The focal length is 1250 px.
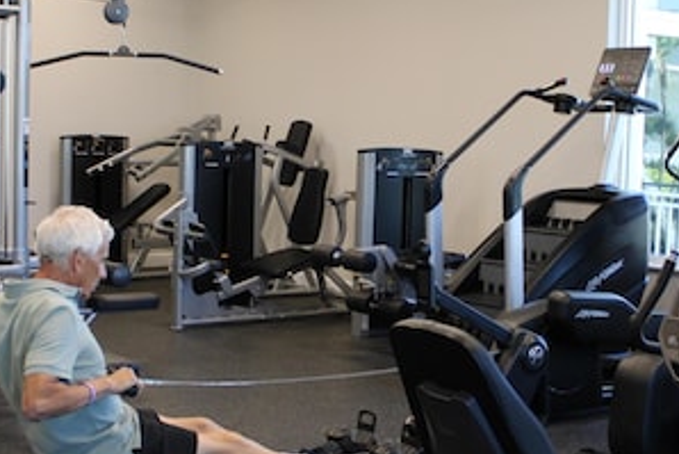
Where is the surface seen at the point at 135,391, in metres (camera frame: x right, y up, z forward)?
(-0.53, -0.43, 3.29)

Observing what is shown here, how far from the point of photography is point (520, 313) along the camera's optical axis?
560 centimetres

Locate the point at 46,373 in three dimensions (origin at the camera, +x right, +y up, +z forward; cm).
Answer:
(-73, -36, 316)

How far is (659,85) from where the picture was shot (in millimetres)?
7658

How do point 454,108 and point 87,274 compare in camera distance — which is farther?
point 454,108

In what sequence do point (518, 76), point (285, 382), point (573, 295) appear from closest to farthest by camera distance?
1. point (573, 295)
2. point (285, 382)
3. point (518, 76)

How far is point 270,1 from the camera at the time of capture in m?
10.9

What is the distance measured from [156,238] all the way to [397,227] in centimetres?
276

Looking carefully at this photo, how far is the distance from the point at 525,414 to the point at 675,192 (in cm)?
519

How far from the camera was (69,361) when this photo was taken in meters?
3.19

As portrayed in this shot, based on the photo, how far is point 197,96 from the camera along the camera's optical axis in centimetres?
1193

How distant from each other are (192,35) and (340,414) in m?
6.73

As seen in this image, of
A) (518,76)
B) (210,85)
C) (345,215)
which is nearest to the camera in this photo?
(518,76)

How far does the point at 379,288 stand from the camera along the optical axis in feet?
20.7

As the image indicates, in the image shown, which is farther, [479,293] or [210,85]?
[210,85]

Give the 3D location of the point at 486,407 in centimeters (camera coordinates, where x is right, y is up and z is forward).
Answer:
(31, -38, 265)

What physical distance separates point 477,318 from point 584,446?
2.76 ft

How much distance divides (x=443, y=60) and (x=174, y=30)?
3.68 m

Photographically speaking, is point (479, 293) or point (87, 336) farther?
point (479, 293)

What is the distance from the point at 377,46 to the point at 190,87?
113 inches

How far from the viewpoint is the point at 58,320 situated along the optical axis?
3221 mm

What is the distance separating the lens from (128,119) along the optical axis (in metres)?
11.6

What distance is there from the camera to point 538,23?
8.16m
